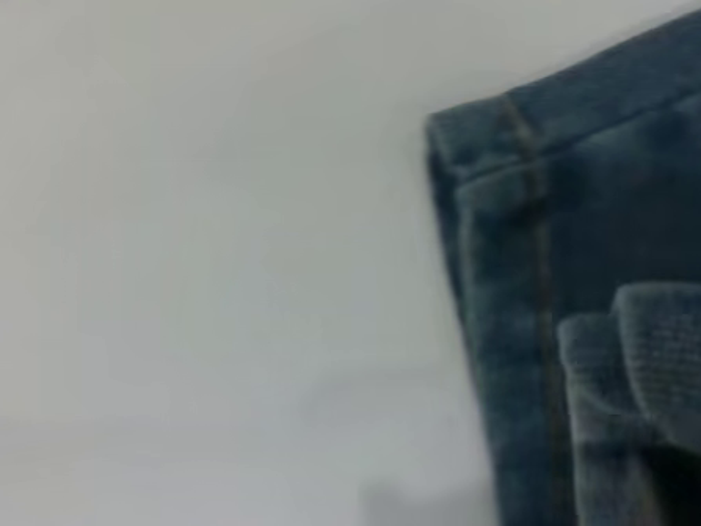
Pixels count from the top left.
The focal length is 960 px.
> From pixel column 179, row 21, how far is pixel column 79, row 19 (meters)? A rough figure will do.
0.03 m
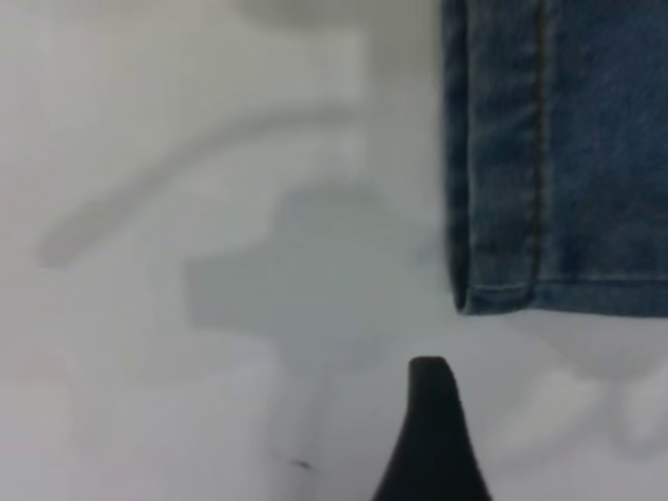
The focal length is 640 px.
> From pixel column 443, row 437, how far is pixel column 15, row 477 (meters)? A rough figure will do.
0.10 m
